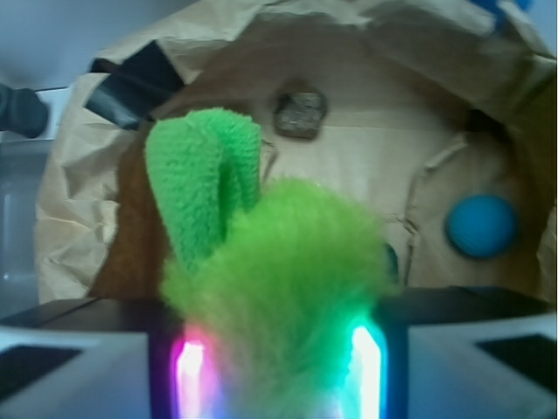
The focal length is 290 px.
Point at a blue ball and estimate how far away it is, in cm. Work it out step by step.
Location: (480, 226)
Opposite edges: (445, 226), (516, 226)
Apparent size = 516 - 445 = 71 px
Real size ≈ 4.2 cm
Distance = focal length * real size / apparent size = 290 * 4.2 / 71 = 17.2 cm
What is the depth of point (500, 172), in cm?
18.8
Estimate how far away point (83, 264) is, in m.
0.111
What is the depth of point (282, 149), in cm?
21.2
